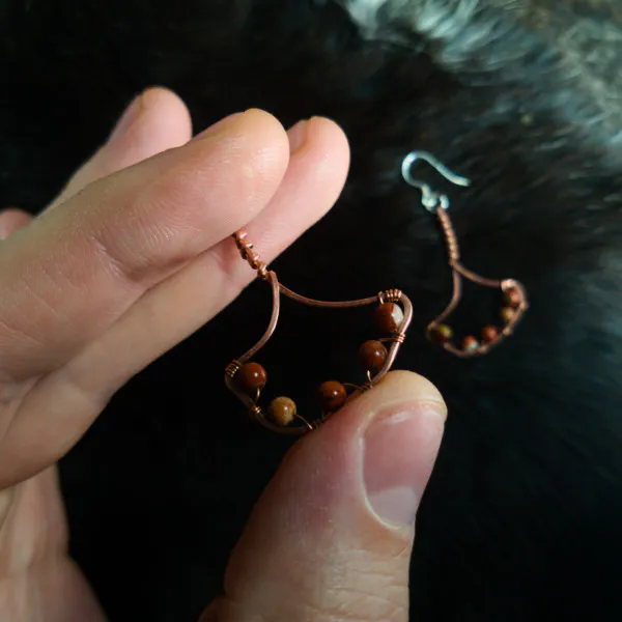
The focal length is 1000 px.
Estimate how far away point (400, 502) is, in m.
0.147
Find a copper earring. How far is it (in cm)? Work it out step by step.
Location: (459, 272)
Edge pixels: (420, 151), (490, 348)
Size in the image = √((490 - 420)² + (348 - 151)²) = 209 px
True size ≈ 3.9 cm
Depth = focal length · true size / size in the image = 1000 · 3.9 / 209 = 18.7 cm
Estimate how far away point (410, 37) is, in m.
0.182
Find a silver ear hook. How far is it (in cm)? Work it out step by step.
Location: (425, 188)
Edge pixels: (406, 156), (448, 198)
Size in the image = √((448 - 406)² + (198 - 156)²) = 59 px
True size ≈ 1.1 cm
Depth = focal length · true size / size in the image = 1000 · 1.1 / 59 = 18.6 cm
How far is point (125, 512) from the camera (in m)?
0.176
